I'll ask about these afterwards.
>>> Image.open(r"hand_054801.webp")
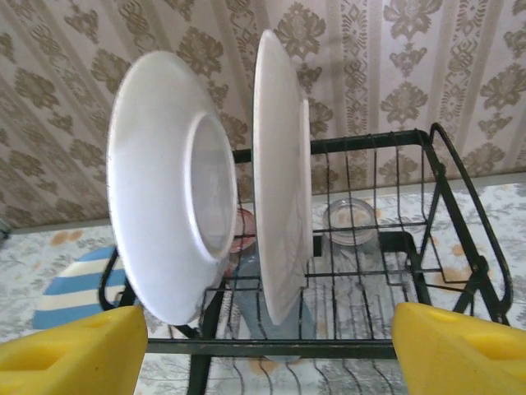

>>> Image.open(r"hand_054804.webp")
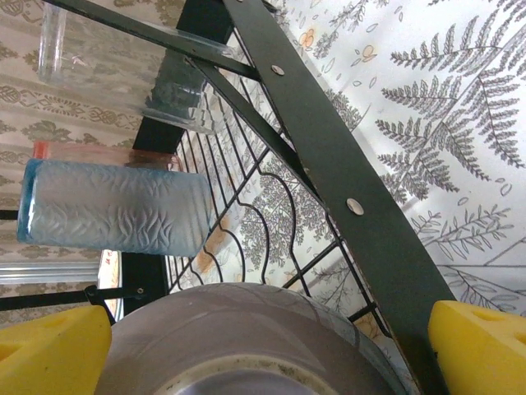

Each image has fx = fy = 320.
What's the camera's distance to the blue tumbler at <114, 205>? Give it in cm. 25.6 cm.
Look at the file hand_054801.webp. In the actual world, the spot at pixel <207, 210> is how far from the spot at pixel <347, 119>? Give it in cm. 36.5 cm.
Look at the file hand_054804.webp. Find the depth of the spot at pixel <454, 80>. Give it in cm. 15.1 cm.
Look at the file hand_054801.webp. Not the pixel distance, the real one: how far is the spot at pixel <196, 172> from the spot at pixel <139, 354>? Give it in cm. 13.4 cm.
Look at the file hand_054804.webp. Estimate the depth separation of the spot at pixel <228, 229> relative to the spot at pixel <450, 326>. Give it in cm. 23.0 cm.
